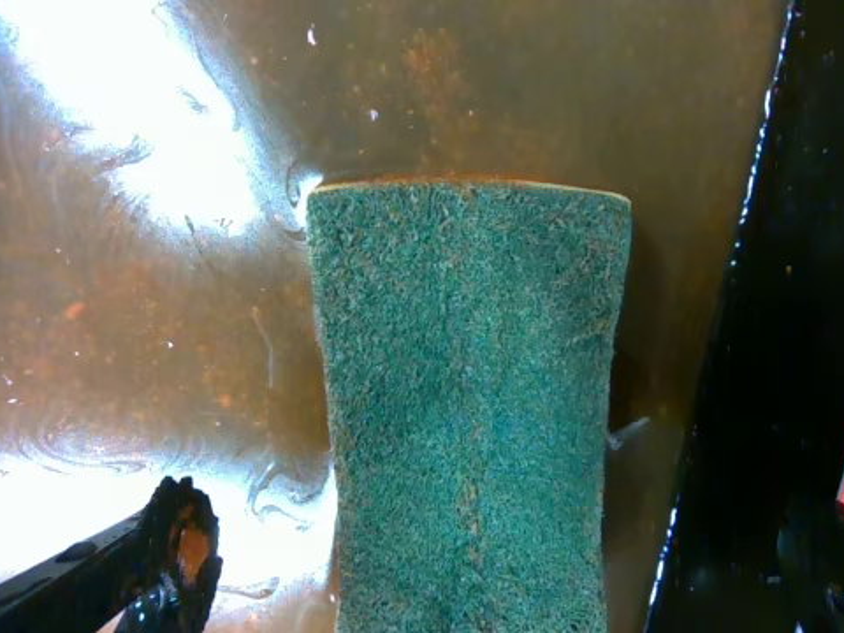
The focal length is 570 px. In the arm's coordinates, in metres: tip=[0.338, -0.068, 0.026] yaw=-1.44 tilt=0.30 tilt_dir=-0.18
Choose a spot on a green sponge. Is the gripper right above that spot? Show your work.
Green sponge: at (472, 407)
Spot straight below the gripper: (491, 504)
Gap right in the image ≈ -0.004 m
Gap up in the image ≈ 0.019 m
Image right, in the arm's axes = (cos(yaw), sin(yaw)) = (cos(-1.44), sin(-1.44)) = (0.130, -0.991)
Image up, in the arm's axes = (-sin(yaw), cos(yaw)) = (0.991, 0.130)
Move = gap right × image right + gap up × image up = -0.004 × (0.130, -0.991) + 0.019 × (0.991, 0.130) = (0.018, 0.006) m
Goal = tip + move = (0.338, -0.068) + (0.018, 0.006) = (0.356, -0.062) m
Distance to move = √(0.018² + 0.006²) = 0.019 m
Lined up (within 0.02 m)? 0.019 < 0.02, so yes
